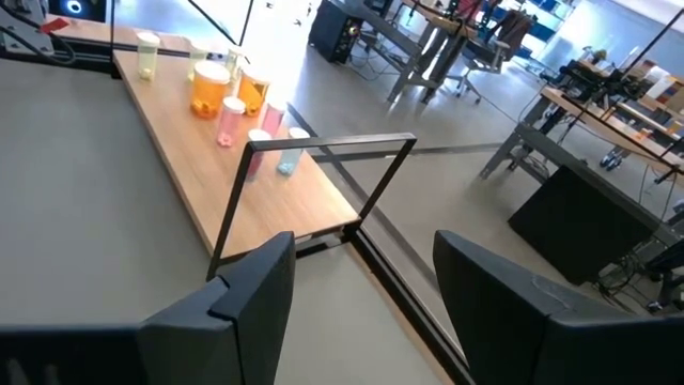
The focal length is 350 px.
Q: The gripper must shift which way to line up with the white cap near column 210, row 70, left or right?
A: left
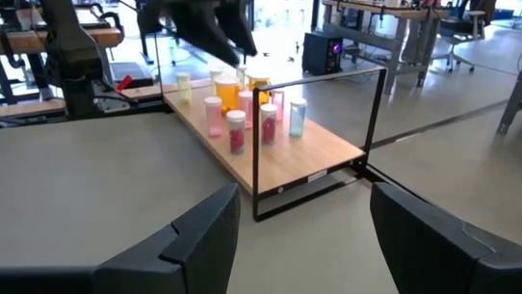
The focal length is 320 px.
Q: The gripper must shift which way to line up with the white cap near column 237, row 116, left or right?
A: left
